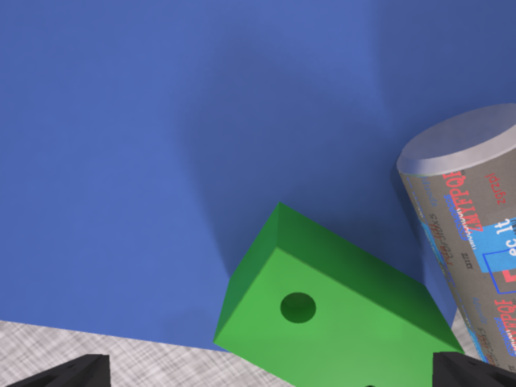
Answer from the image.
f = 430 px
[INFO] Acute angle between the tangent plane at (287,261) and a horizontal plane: 0°
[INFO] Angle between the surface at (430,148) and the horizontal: 90°
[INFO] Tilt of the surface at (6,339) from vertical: 90°
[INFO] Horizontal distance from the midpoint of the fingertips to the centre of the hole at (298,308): 1.5 centimetres
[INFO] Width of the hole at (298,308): 1.4 centimetres
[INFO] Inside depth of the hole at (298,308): 1.1 centimetres
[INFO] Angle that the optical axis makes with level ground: 72°
